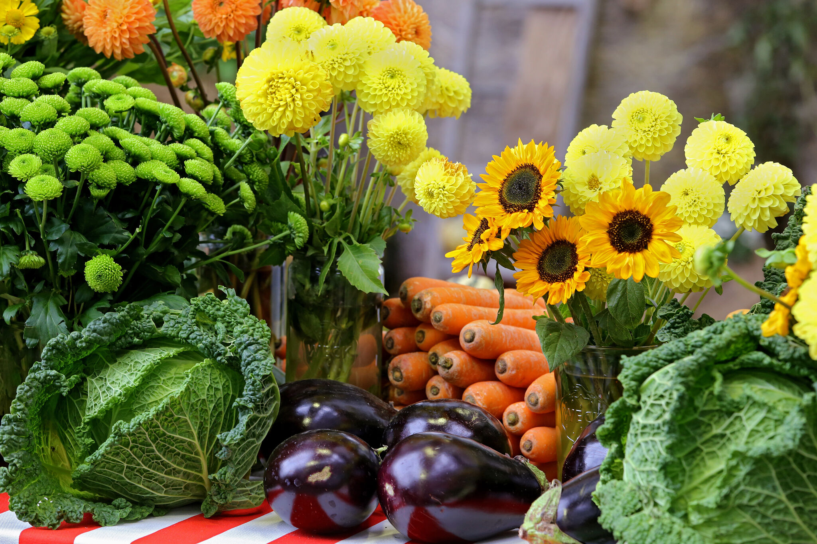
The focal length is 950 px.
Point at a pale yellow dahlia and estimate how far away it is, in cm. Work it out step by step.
Position in the image: (283, 88)
Endpoints: (247, 55), (317, 122)
Size in the image = sqrt((317 - 247)**2 + (122 - 55)**2) = 97 px
Real size ~ 9.8 cm
Distance from the camera = focal length * real size / size in the image = 950 * 9.8 / 97 = 96.0 cm
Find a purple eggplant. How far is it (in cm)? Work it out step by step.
Position in the image: (447, 423)
Endpoints: (391, 418), (504, 430)
Size in the image = sqrt((504 - 391)**2 + (430 - 418)**2) = 114 px
Real size ~ 11.2 cm
Distance from the camera = focal length * real size / size in the image = 950 * 11.2 / 114 = 93.3 cm
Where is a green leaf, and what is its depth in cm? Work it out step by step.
Position in the image: (361, 268)
Endpoints: (342, 240), (383, 293)
Size in the image = sqrt((383 - 342)**2 + (293 - 240)**2) = 67 px
Real size ~ 7.6 cm
Distance from the camera = focal length * real size / size in the image = 950 * 7.6 / 67 = 107.8 cm
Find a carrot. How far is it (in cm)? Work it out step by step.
Position in the image: (472, 313)
Endpoints: (431, 317), (541, 313)
Size in the image = sqrt((541 - 431)**2 + (317 - 313)**2) = 110 px
Real size ~ 13.7 cm
Distance from the camera = focal length * real size / size in the image = 950 * 13.7 / 110 = 118.3 cm
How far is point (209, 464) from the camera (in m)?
0.878
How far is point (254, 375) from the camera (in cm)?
87.1
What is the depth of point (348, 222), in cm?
113.3
